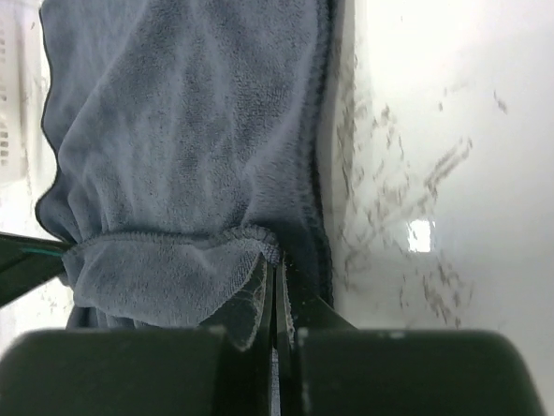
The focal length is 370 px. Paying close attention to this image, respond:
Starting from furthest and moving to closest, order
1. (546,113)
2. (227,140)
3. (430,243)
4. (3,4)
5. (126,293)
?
(3,4) > (126,293) > (227,140) > (430,243) > (546,113)

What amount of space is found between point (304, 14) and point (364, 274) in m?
0.104

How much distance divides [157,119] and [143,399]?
0.207m

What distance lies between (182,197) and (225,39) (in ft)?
0.271

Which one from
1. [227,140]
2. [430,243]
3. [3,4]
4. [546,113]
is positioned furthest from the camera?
[3,4]

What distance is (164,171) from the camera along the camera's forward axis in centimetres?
21.0

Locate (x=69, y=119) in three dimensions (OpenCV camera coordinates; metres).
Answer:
(-0.177, -0.076, 0.312)

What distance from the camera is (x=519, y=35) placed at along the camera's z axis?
0.331 ft

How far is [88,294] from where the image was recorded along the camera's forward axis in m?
0.223

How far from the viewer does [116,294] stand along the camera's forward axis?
20.7 centimetres

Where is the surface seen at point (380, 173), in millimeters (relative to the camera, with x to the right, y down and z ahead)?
(37, -12, 130)

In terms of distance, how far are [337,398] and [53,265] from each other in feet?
0.972

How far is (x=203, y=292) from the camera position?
17.1 centimetres

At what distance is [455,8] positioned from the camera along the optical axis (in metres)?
0.112

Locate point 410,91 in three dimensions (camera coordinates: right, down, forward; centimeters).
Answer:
(4.5, -3.9, 12.2)

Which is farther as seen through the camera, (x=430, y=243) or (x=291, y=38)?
(x=291, y=38)

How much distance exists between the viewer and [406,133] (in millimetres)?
123

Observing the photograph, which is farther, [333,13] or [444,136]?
[333,13]

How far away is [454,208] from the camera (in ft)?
0.371

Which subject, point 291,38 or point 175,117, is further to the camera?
point 175,117

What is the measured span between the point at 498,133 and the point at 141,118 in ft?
0.643

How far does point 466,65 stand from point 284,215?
8.0 centimetres

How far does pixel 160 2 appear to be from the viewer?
19.6 centimetres
